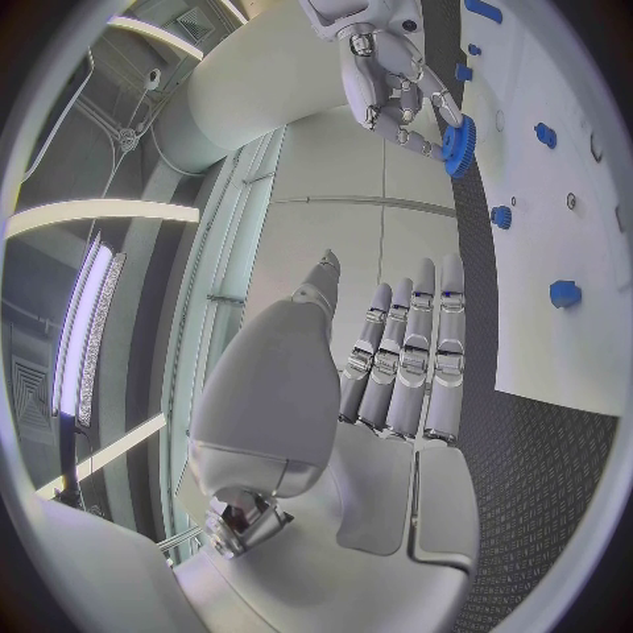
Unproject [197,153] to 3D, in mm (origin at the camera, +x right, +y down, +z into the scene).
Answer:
(-1284, -1371, 1315)

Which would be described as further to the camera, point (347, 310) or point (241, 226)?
point (241, 226)

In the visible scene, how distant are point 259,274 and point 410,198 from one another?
3.527ft

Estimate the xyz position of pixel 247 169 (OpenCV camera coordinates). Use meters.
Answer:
(-0.899, -1.457, 1.819)

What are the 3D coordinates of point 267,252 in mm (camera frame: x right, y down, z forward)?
(-381, -374, 1216)

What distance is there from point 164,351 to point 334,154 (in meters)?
2.110

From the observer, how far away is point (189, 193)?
1.662m

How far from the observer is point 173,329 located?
1426 mm

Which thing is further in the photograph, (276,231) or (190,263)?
(190,263)

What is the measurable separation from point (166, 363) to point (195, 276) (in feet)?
2.508

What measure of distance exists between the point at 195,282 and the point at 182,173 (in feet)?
3.823

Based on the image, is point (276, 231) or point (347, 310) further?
point (276, 231)

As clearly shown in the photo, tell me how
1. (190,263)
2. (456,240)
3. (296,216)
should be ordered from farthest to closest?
1. (190,263)
2. (296,216)
3. (456,240)

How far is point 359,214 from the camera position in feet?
3.359

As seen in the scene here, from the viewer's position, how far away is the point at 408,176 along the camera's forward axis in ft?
3.092

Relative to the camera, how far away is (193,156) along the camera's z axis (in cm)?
132.8

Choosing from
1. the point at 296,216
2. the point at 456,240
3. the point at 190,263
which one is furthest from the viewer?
the point at 190,263

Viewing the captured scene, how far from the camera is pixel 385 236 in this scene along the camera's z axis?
0.958 meters

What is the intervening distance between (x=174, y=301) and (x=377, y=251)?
6.079 ft

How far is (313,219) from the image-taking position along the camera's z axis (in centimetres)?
112.4

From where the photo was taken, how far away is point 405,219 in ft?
3.046

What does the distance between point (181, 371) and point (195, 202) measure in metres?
1.506

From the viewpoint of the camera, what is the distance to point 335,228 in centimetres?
106.3
